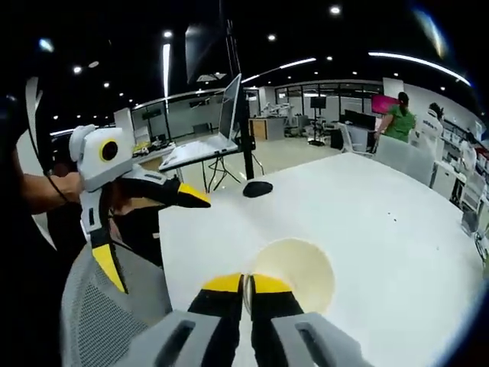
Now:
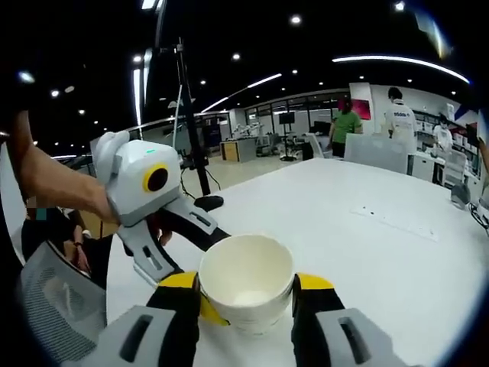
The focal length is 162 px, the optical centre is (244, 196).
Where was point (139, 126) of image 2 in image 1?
[165, 98]
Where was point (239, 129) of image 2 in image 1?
[269, 108]
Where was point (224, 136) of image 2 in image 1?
[252, 112]
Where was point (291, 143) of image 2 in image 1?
[320, 127]
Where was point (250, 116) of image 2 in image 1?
[280, 95]
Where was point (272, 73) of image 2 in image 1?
[306, 57]
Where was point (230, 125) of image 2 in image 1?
[259, 102]
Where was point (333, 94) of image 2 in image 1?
[366, 85]
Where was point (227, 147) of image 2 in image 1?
[256, 124]
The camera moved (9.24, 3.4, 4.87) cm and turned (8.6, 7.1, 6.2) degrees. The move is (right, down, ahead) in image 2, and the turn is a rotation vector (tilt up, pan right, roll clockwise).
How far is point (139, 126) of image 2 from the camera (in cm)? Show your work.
Match in image 1: (165, 98)
Lens distortion: too large to triangulate
Depth by eye ≈ 471.3 cm
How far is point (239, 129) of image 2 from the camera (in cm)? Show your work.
Match in image 1: (269, 108)
Lens distortion: too large to triangulate
Depth by eye ≈ 502.5 cm
